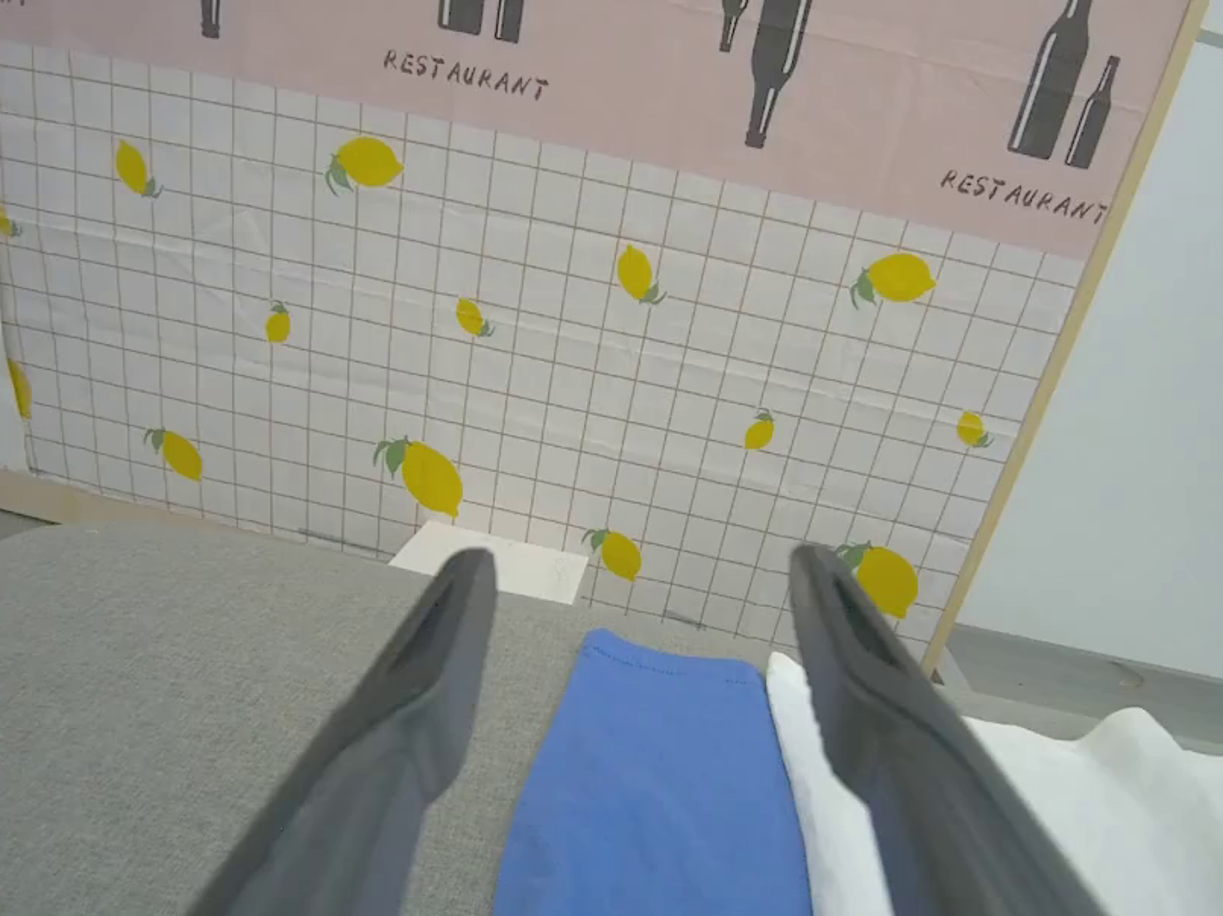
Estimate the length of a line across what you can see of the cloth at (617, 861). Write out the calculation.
True span ≈ 11.9 cm
Edges: (503, 861), (803, 861)
Apparent span = 803 - 503 = 300 px
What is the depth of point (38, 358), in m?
0.979
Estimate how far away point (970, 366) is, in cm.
84.1
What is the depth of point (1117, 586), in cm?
112.3
